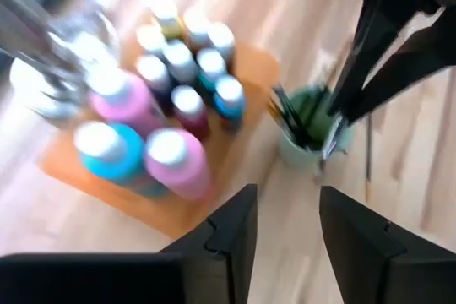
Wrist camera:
Is the cup at (300, 159) closer to the right or left edge of the photo?
Answer:
right
To keep the cup at (300, 159) in the shot while discarding one half, left or right, which half goes?
Answer:
left
